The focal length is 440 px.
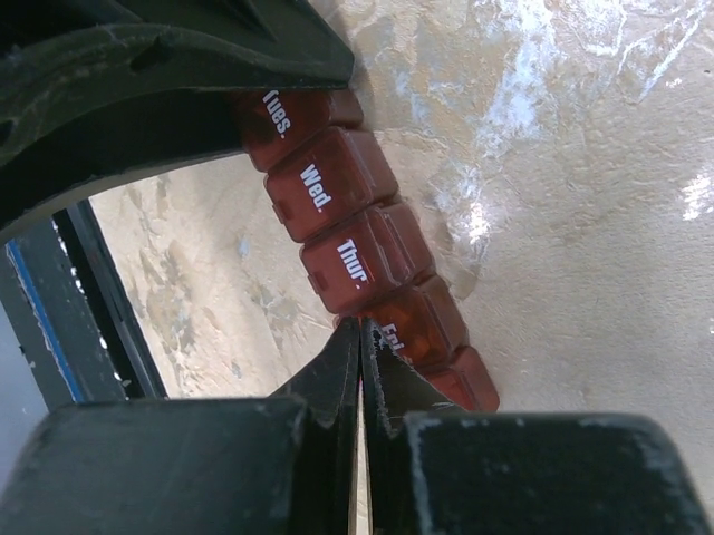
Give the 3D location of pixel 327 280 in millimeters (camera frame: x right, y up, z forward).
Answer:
(-14, -2, 155)

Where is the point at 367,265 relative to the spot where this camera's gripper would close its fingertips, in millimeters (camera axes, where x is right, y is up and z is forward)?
(2, 21, -4)

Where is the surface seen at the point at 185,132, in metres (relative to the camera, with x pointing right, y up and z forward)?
(-0.059, 0.047, 0.144)

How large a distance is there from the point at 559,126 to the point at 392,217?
0.057 metres

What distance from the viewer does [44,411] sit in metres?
0.351

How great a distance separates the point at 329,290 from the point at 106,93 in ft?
0.303

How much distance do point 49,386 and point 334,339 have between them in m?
0.326

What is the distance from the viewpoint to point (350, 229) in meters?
0.146

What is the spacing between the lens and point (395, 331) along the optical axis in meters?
0.148

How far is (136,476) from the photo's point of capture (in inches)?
1.21

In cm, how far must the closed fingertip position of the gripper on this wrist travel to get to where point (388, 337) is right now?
1.0

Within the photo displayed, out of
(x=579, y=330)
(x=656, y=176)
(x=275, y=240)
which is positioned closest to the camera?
(x=656, y=176)

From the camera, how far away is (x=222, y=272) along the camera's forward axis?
216mm

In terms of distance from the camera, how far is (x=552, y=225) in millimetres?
137

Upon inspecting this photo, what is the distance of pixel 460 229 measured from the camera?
0.497 feet

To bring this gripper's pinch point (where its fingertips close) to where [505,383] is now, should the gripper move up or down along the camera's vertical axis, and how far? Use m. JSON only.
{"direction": "down", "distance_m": 0.022}

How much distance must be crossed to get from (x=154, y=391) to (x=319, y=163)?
0.220 metres

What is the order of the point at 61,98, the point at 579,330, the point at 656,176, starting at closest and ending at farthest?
the point at 61,98 < the point at 656,176 < the point at 579,330

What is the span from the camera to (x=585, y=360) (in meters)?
0.143

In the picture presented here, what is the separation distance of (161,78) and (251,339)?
151 mm

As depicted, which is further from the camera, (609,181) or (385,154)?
(385,154)

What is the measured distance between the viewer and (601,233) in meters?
0.130

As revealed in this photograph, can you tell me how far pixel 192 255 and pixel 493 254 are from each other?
0.152m

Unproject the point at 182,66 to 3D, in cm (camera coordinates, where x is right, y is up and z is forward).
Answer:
(-3.7, 4.2, 8.8)

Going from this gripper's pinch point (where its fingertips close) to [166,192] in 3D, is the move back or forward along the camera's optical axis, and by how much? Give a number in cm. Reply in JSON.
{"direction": "forward", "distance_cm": 7.2}

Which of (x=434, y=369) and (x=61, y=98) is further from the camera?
(x=434, y=369)

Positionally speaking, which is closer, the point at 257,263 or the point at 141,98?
the point at 141,98
